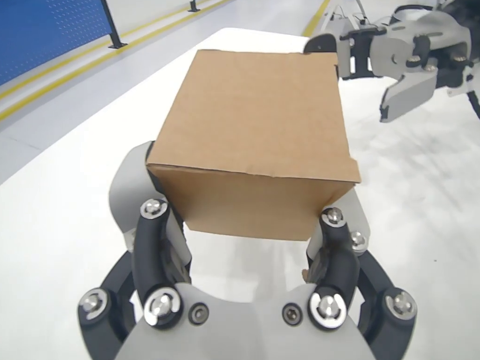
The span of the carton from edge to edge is 7.7 cm.
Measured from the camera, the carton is 8.9 cm away.
